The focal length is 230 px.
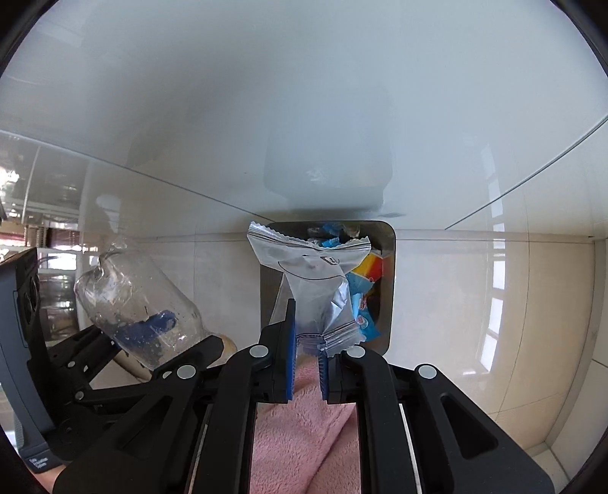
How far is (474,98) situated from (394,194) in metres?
0.178

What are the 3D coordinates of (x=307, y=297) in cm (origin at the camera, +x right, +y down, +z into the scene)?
(0.2, 2.3, 11.1)

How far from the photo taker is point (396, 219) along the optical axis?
1.327 feet

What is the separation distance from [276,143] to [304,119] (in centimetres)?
3.4

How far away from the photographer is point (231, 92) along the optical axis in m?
0.089

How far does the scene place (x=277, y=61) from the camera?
0.232ft

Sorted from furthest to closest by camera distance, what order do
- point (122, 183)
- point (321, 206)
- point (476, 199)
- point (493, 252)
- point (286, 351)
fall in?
point (493, 252) > point (321, 206) > point (476, 199) > point (122, 183) > point (286, 351)

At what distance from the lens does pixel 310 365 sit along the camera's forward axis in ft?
1.839

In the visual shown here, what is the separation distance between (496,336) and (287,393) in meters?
0.746

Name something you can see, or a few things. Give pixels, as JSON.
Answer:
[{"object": "silver foil wrapper", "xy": [315, 278]}, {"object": "dark trash bin", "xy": [390, 289]}]

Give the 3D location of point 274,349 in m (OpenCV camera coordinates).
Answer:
(-0.011, 0.036, 0.080)

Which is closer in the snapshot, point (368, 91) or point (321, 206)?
point (368, 91)

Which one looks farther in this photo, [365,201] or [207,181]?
[365,201]

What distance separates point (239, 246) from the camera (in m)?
0.766

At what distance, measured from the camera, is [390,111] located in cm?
10.2

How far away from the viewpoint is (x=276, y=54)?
6.6cm

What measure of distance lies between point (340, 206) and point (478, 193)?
7.39 inches

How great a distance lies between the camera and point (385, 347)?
0.956ft
